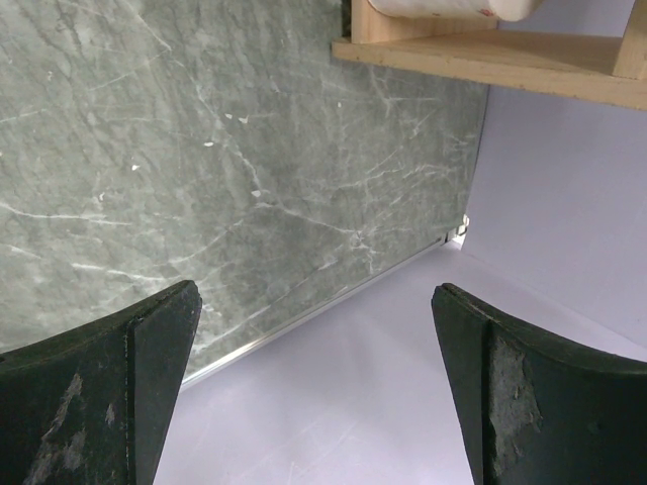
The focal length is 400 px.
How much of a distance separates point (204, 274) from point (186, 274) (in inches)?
0.80

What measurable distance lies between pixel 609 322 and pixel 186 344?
0.646 m

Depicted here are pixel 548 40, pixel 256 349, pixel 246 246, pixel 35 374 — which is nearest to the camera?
pixel 35 374

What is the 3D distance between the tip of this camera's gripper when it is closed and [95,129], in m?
0.257

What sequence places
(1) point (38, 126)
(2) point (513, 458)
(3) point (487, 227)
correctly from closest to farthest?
1. (2) point (513, 458)
2. (1) point (38, 126)
3. (3) point (487, 227)

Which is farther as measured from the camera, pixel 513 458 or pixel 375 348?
pixel 375 348

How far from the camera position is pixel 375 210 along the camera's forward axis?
21.68 inches

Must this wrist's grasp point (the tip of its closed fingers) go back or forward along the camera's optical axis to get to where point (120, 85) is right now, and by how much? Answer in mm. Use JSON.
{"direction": "forward", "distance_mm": 152}

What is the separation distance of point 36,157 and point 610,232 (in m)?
0.655

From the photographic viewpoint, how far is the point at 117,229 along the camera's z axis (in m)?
0.346

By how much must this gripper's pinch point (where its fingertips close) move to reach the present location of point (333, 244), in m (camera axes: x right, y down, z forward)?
(0.006, -0.011, 0.376)

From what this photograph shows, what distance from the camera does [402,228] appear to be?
0.607 m

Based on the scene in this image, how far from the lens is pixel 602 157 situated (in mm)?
523

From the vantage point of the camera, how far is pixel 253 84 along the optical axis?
36.6cm

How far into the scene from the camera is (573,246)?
0.589 m

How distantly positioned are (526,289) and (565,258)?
0.086m

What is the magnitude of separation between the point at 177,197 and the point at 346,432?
32.4 centimetres

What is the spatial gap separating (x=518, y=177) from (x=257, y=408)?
1.685 feet

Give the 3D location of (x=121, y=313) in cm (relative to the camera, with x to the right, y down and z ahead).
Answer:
(-5.6, 2.0, 10.5)

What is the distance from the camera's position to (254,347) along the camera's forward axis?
20.73 inches

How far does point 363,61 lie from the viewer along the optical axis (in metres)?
0.349

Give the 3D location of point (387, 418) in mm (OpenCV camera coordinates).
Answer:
(68, 216, 477)

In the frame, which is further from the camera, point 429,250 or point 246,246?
point 429,250

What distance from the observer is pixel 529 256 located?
0.653 meters

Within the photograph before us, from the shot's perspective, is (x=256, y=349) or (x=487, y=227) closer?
(x=256, y=349)

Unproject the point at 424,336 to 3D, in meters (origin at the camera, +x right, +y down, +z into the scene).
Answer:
(0.136, 0.142, 0.579)

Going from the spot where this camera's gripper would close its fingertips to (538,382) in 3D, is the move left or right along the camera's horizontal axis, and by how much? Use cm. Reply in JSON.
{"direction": "right", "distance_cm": 4.4}
